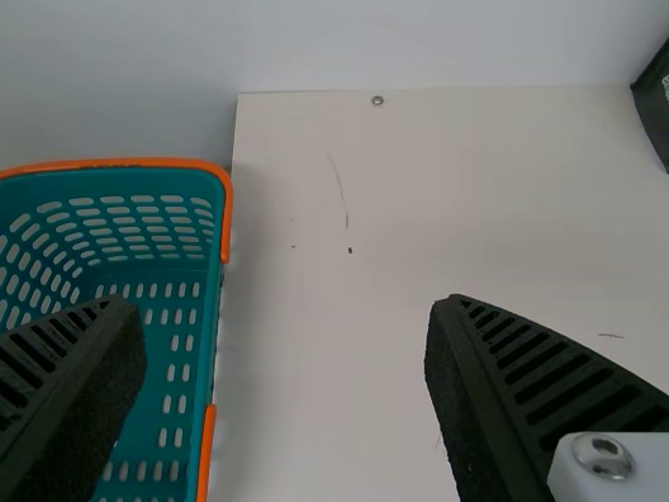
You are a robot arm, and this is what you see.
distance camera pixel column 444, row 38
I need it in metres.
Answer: 0.547 metres
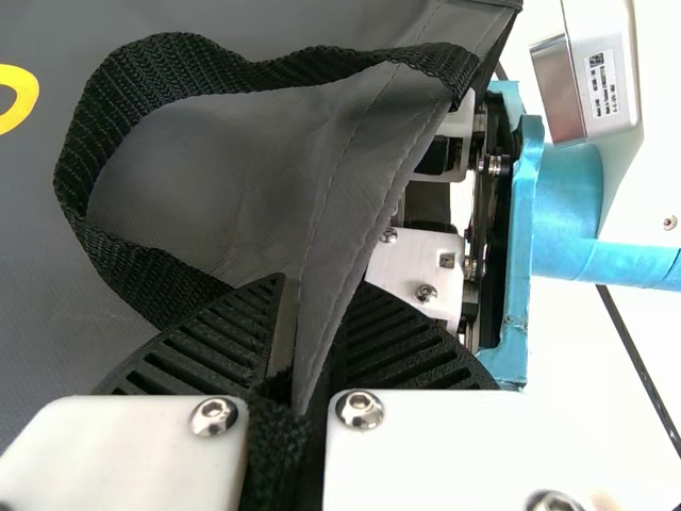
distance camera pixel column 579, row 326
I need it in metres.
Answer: 0.406 metres
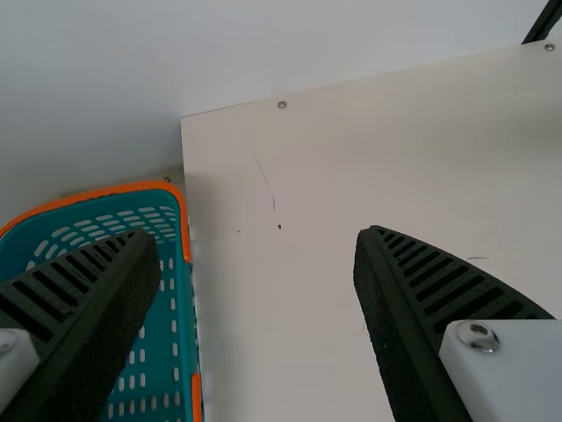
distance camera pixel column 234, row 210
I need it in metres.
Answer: 0.502 metres
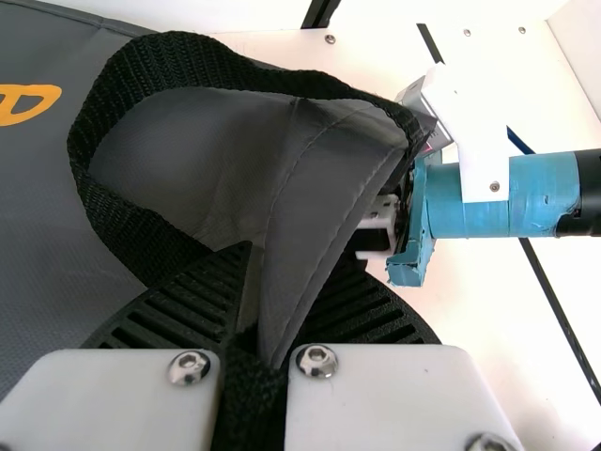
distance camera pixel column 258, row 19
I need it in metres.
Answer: 0.416 metres
